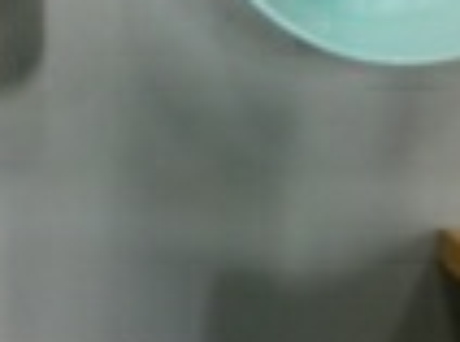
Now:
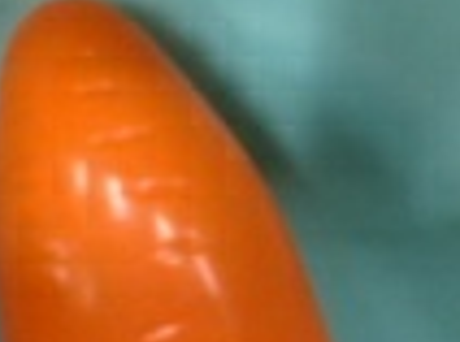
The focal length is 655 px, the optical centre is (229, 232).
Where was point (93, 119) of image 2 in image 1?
out of view
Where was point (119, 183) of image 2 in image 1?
out of view
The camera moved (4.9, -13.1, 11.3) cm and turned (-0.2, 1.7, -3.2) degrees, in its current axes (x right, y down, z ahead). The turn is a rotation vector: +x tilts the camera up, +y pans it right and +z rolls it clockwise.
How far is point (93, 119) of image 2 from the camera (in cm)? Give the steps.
Same point in image 1: out of view, so can't triangulate
Depth ≈ 6.5 cm
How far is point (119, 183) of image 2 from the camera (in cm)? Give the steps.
Same point in image 1: out of view, so can't triangulate
Depth ≈ 6.3 cm
